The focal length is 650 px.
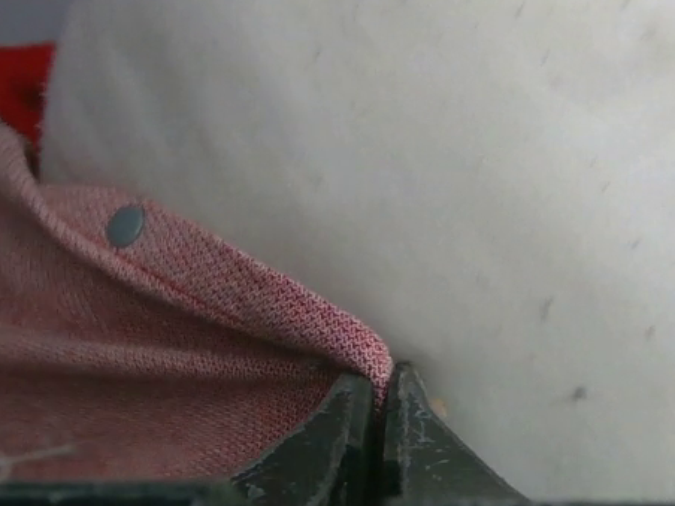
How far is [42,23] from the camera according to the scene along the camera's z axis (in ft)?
2.192

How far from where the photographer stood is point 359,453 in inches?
3.51

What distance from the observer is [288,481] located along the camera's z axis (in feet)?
0.258

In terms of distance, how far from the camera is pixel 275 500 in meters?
0.072

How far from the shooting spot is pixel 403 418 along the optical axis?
10.2 cm
